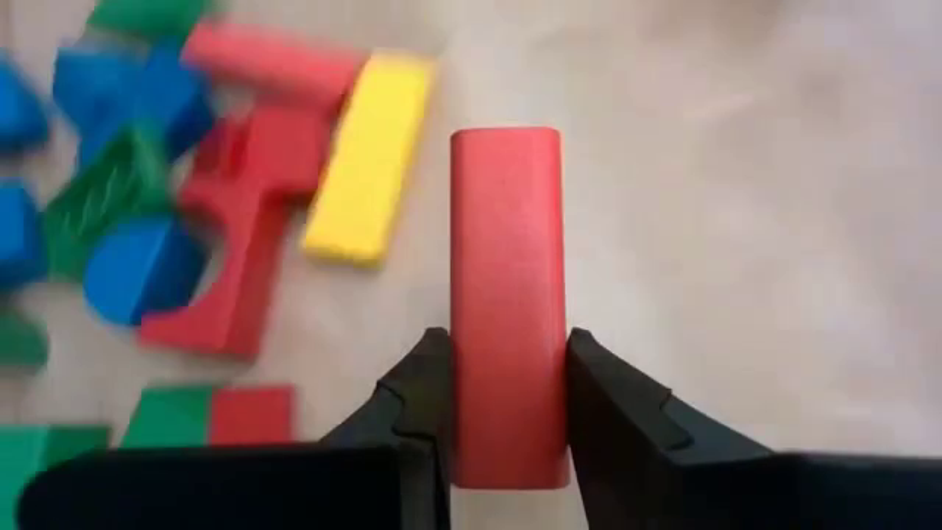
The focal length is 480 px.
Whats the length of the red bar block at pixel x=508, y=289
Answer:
~7.0 cm.
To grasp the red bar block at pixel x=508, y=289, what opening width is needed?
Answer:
~2.2 cm.
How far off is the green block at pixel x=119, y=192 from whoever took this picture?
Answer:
~16.8 cm.
